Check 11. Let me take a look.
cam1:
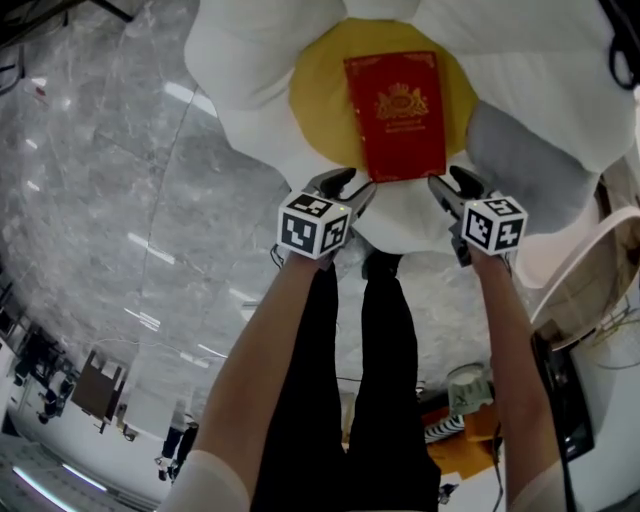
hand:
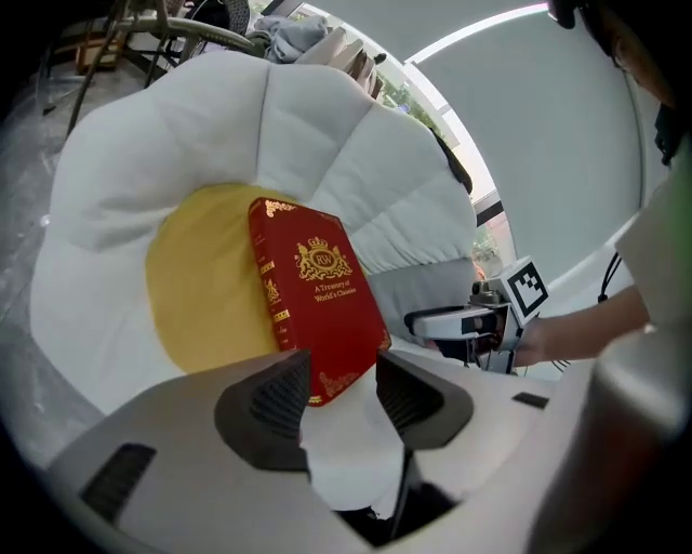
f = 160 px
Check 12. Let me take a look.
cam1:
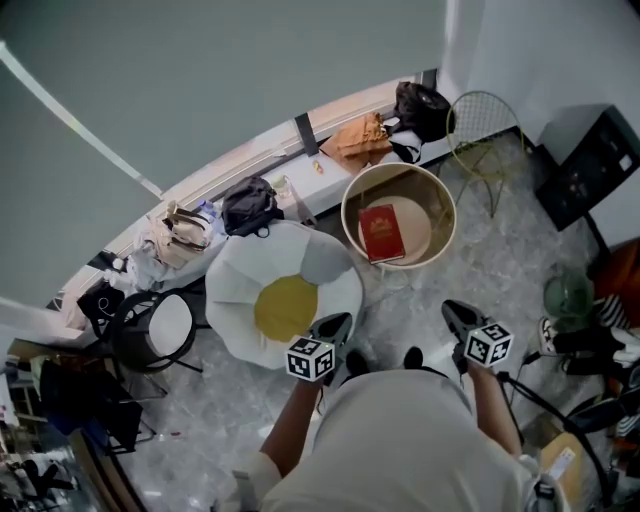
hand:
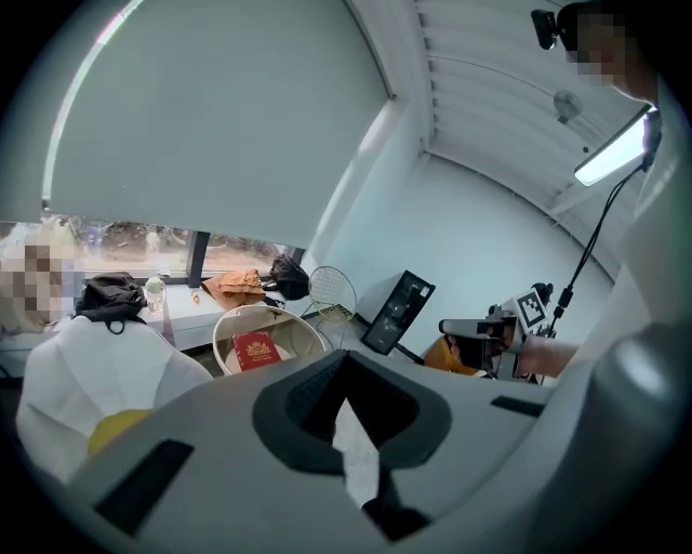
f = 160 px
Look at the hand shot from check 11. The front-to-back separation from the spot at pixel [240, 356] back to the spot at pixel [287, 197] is 17.0 centimetres.
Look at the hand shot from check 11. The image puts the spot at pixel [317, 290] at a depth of 20.6 centimetres.
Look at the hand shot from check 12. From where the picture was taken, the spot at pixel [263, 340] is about 66.4 centimetres away.
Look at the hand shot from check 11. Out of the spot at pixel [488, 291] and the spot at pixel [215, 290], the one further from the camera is the spot at pixel [488, 291].
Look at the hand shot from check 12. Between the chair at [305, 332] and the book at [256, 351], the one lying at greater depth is the chair.
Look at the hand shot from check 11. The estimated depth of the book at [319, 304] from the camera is 19.9 centimetres.
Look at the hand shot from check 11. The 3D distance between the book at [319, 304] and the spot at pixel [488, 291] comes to 25.4 centimetres.
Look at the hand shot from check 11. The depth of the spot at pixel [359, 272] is 28.9 centimetres.
